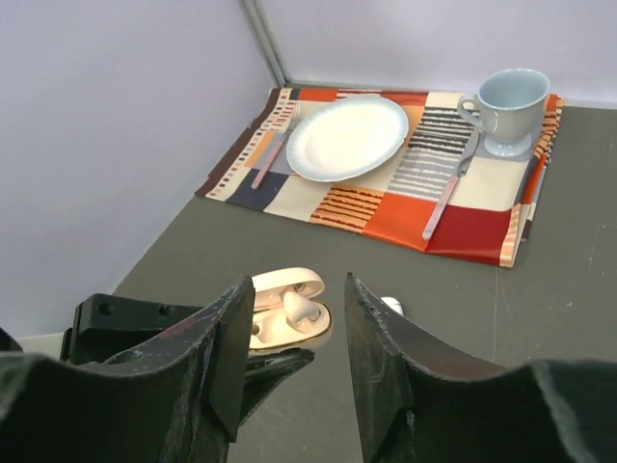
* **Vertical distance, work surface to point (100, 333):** 0.295 metres
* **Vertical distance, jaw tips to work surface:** 0.321 metres
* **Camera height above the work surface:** 0.445 metres
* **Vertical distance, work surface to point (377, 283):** 0.000 metres
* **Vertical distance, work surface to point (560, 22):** 0.108 metres
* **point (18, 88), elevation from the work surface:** 0.296 metres
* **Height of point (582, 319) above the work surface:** 0.000 metres
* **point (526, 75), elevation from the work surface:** 0.094 metres
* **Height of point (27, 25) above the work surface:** 0.342 metres
